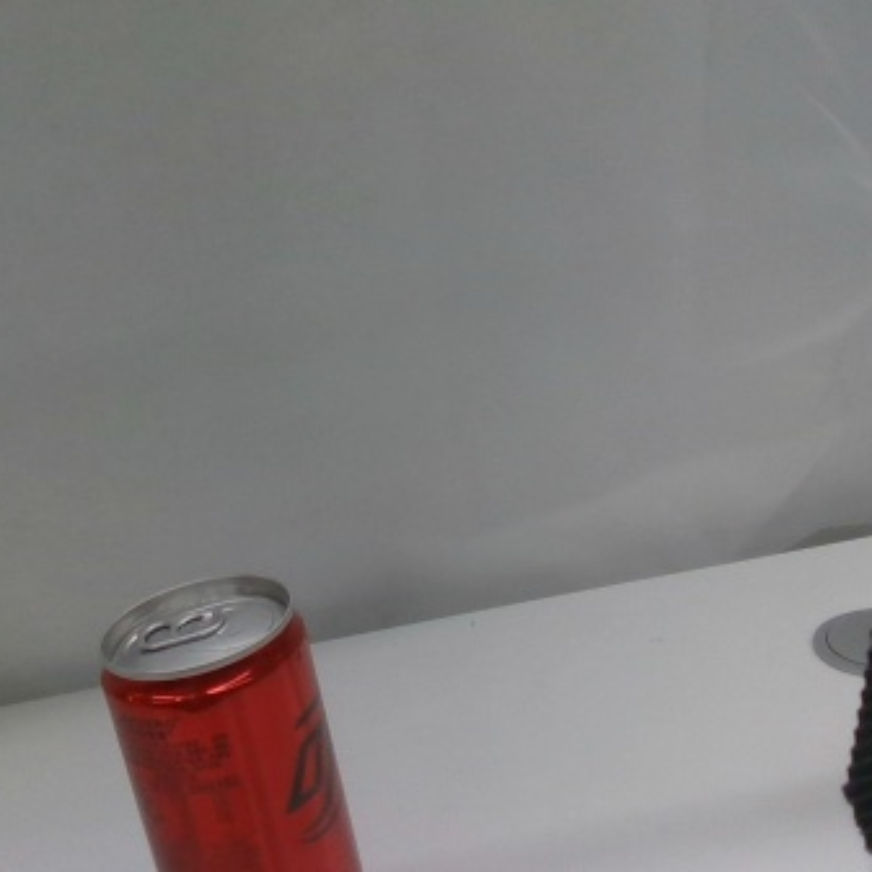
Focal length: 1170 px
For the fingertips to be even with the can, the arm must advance 16 centimeters.
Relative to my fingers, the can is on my left.
